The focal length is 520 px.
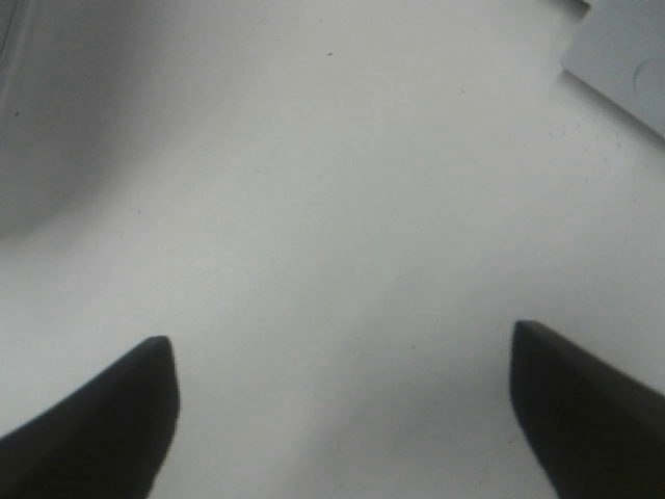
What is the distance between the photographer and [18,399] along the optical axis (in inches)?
9.75

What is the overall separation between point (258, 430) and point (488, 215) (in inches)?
5.92

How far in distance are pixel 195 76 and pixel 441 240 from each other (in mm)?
152

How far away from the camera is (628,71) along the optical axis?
222mm

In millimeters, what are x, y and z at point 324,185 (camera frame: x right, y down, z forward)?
(-4, -23, 260)

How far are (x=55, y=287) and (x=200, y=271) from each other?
71 mm

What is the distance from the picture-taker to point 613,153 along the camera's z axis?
10.21 inches

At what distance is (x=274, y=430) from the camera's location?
24.2 centimetres

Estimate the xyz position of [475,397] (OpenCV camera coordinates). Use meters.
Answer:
(0.066, 0.077, 0.242)

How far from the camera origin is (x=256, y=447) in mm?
242

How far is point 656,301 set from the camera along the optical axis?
9.72 inches

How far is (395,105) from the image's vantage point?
0.266 m

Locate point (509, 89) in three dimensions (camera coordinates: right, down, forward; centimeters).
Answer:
(9.0, -7.2, 26.6)

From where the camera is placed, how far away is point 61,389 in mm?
248

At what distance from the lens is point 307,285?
252 mm

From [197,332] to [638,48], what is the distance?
0.226 m

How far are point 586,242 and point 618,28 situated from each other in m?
0.098

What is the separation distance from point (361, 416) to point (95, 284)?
14.3 cm
